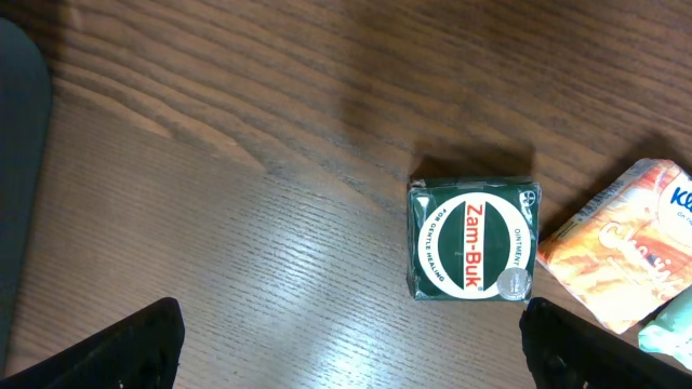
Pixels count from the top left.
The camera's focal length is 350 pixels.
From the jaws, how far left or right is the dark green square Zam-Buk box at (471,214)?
Estimate: 0.061 m to the right.

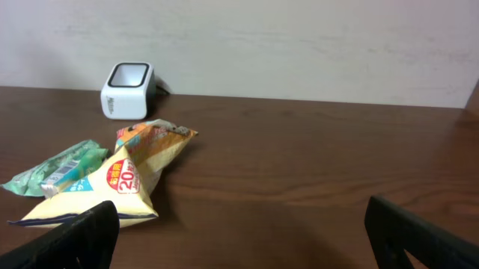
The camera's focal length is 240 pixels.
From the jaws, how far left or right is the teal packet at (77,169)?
Estimate: 0.192 m to the left.

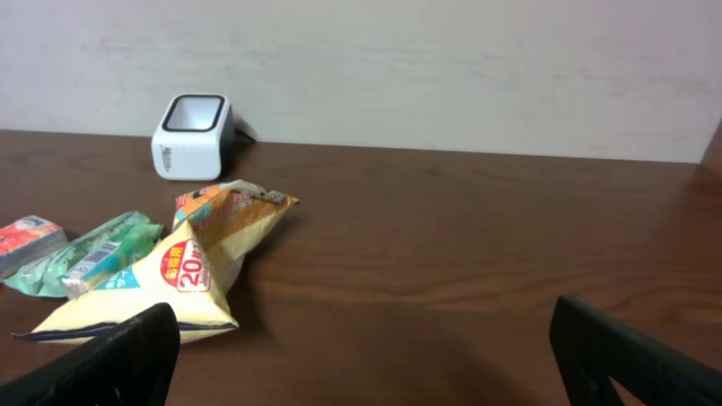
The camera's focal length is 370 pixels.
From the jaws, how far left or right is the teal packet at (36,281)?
Estimate: 0.260 m to the left.

